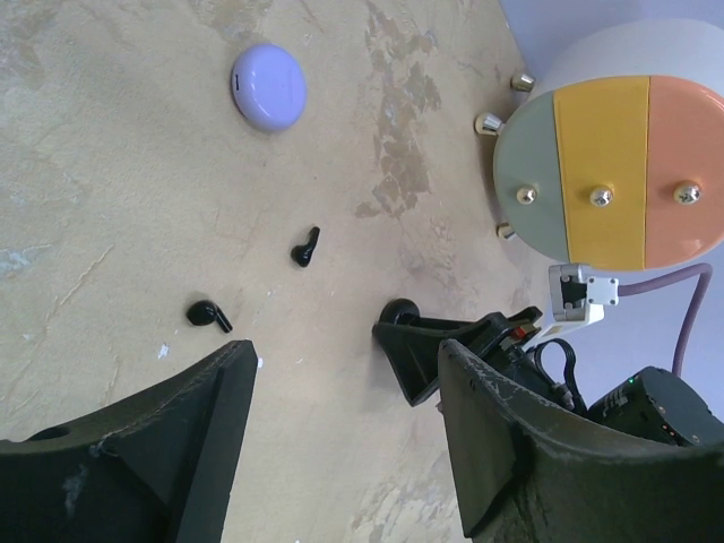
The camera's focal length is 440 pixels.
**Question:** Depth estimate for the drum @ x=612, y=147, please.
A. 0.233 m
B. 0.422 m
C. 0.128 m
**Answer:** B. 0.422 m

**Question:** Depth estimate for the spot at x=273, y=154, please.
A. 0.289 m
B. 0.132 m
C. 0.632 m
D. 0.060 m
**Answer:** A. 0.289 m

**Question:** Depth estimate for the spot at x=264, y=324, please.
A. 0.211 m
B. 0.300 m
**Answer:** B. 0.300 m

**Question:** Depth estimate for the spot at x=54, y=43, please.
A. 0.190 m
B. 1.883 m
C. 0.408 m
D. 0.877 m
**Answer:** A. 0.190 m

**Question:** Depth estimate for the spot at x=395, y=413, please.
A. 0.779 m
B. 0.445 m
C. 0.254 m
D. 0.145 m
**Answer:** B. 0.445 m

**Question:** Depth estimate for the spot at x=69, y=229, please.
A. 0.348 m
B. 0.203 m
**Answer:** B. 0.203 m

